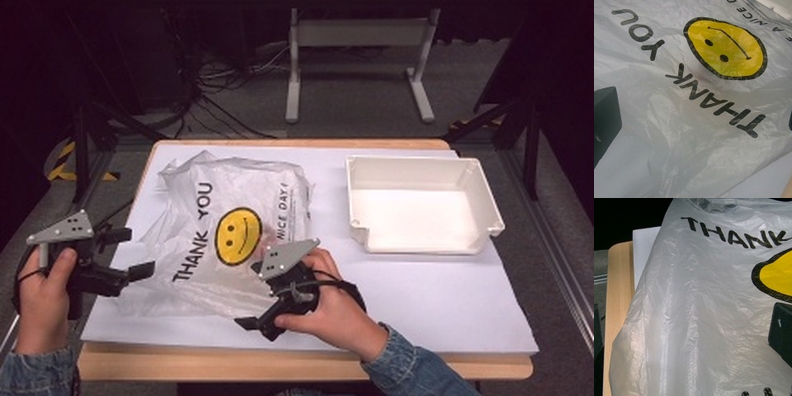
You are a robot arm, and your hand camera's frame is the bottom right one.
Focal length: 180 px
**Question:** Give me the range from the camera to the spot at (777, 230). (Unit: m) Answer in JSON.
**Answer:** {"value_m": 0.202}

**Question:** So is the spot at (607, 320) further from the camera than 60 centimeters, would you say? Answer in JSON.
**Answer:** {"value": false}

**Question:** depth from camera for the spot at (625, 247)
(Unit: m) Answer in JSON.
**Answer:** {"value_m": 0.357}

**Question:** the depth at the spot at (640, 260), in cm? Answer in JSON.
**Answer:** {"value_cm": 30.0}

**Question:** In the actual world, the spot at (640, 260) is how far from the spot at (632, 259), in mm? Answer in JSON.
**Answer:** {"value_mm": 40}

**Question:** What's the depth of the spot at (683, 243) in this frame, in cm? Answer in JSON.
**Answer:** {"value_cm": 15.5}

